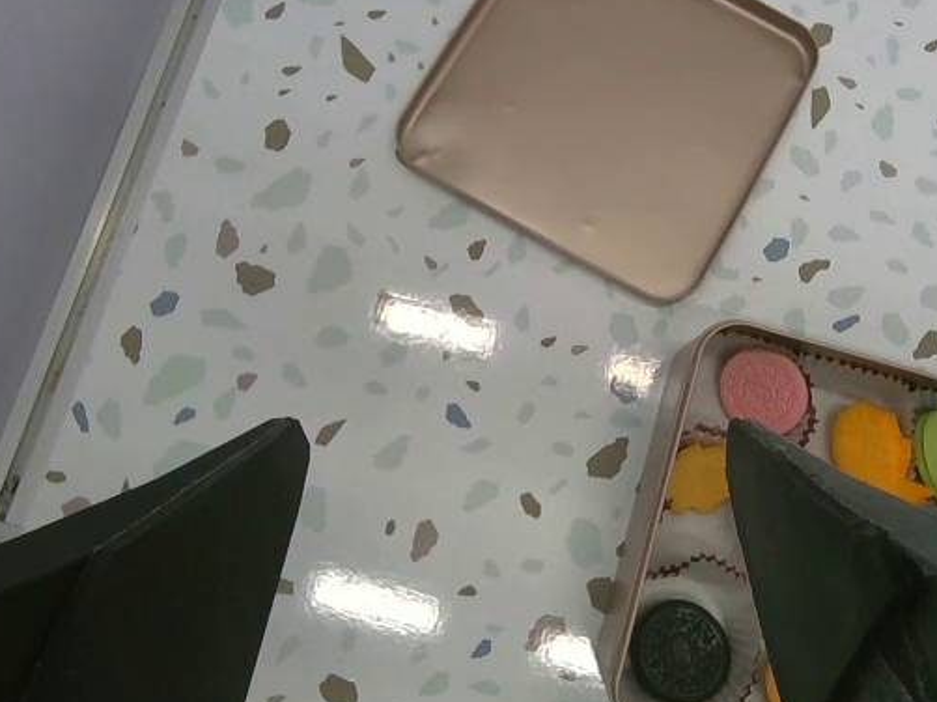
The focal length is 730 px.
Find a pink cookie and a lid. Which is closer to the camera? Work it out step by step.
Pink cookie: pixel (762, 383), depth ~ 35.4 cm
Lid: pixel (609, 98), depth ~ 40.9 cm
Compare the depths: 35.4 < 40.9
Closer: pink cookie
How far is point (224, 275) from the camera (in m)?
0.38
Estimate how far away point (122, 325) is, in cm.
37.7
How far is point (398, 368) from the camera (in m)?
0.38
